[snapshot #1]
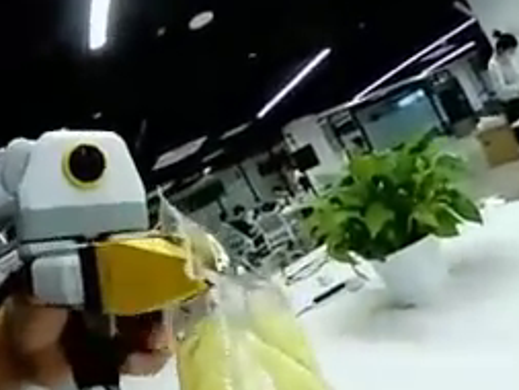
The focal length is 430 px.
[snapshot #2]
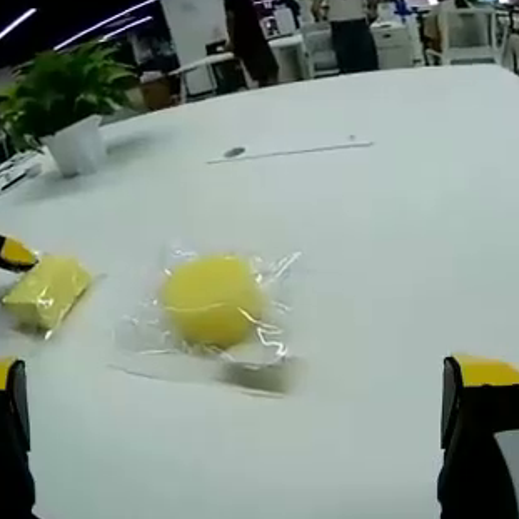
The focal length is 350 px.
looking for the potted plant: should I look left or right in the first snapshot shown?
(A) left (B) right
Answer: (B) right
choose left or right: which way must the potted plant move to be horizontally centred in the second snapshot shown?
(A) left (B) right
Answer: (B) right
